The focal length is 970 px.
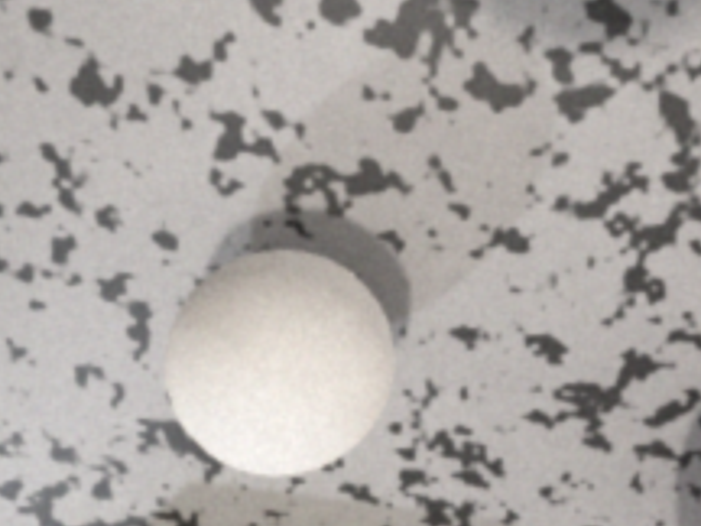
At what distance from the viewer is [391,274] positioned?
26.9cm

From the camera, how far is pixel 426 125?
0.244 metres

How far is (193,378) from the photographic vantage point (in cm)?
23.2

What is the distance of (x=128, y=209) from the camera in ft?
0.887

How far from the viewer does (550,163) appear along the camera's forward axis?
0.245 m

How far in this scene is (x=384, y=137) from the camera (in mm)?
248

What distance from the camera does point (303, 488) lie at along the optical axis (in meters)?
0.315

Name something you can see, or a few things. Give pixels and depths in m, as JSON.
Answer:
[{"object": "ball", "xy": [280, 362], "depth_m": 0.225}]

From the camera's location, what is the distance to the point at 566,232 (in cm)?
25.4
